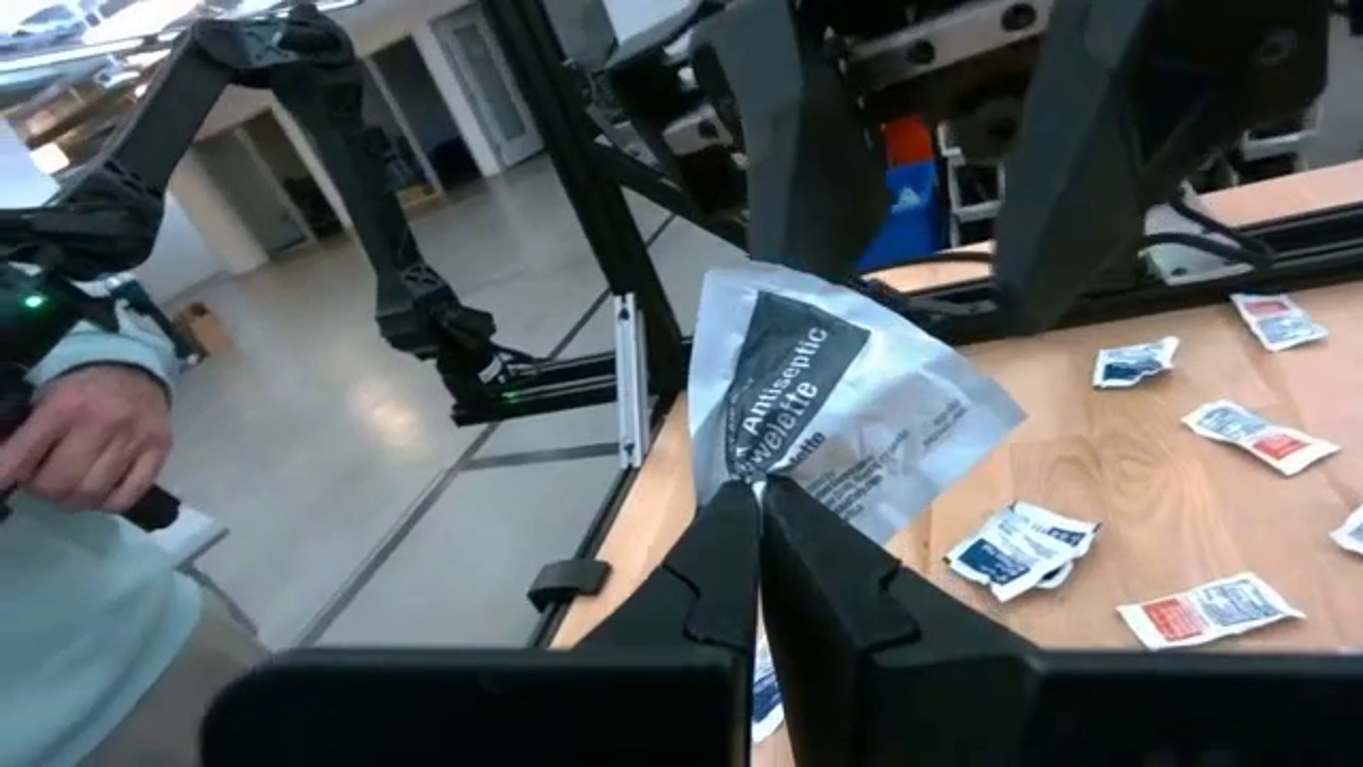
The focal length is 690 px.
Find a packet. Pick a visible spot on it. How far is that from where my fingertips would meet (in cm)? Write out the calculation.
Where the fingertips would meet: pixel (746, 504), depth ≈ 10.9 cm
Packet: pixel (1232, 606), depth ≈ 29.8 cm
Forward = object depth - fingertip depth = 29.8 - 10.9 = 18.9 cm
Right of the fingertips ≈ 23.1 cm
Down from the fingertips ≈ 7.7 cm
Distance = √(forward² + right² + down²) = √(18.9² + 23.1² + 7.7²) = 30.8 cm
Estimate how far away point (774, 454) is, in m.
0.11
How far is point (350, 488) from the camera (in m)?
2.94
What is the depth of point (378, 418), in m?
3.51
